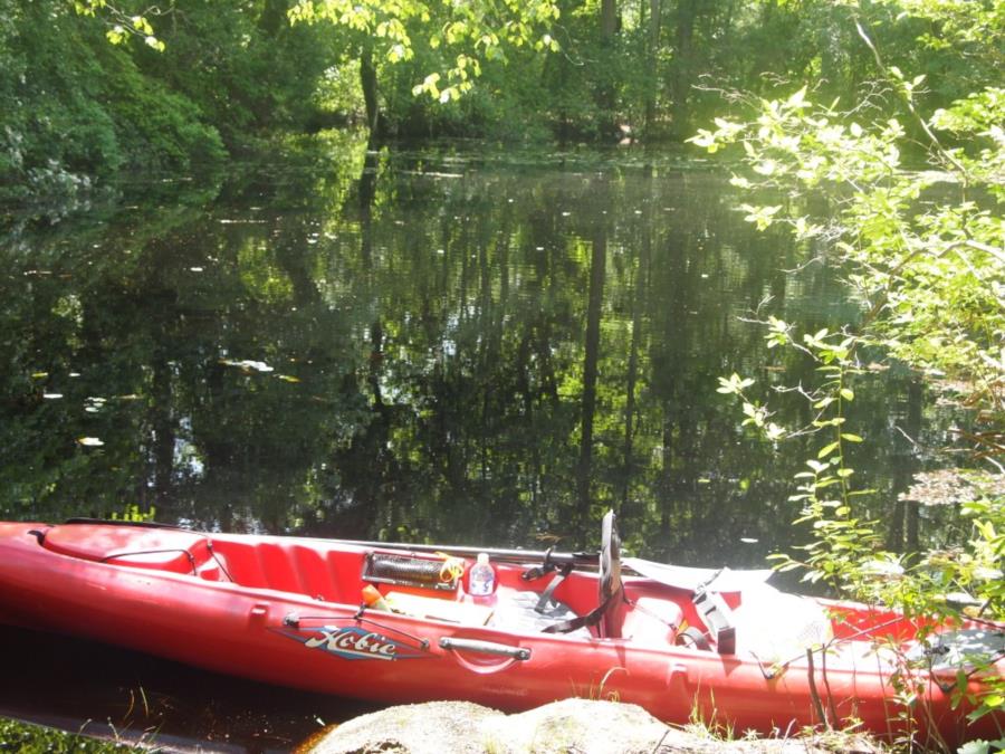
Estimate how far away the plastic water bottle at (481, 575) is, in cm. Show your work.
Edge pixels: (481, 553), (481, 596)
True span ≈ 21.3 cm
Span in pixels = 596 − 553 = 43 px
Focal length ≈ 1050 px
Distance from the camera = focal length × true span / span in pixels = 1050 × 21.3 / 43 = 520.1 cm
